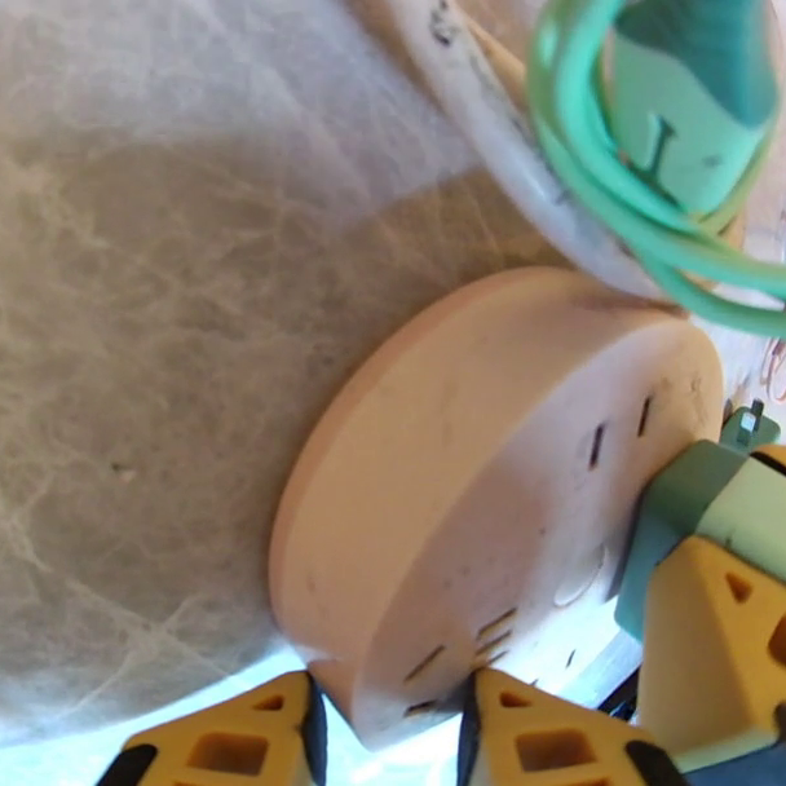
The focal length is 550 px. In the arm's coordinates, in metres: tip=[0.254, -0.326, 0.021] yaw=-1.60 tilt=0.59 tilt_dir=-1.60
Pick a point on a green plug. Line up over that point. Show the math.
Green plug: pixel (694, 91)
Going straight down, the gripper lands at: (393, 681)
Gap right in the picture ≈ 0.018 m
Gap up in the picture ≈ 0.096 m
Picture right, in the arm's axes = (cos(yaw), sin(yaw)) = (cos(-1.60), sin(-1.60)) = (-0.029, -1.000)
Picture up, in the arm's axes = (-sin(yaw), cos(yaw)) = (1.000, -0.029)
Move = gap right * picture right + gap up * picture up = 0.018 * (-0.029, -1.000) + 0.096 * (1.000, -0.029) = (0.095, -0.021) m
New position = tip + move = (0.254, -0.326) + (0.095, -0.021) = (0.349, -0.347) m
Length of the move = sqrt(0.095^2 + (-0.021)^2) = 0.097 m
Already lined up (within 0.02 m)? 0.097 >= 0.02, so no
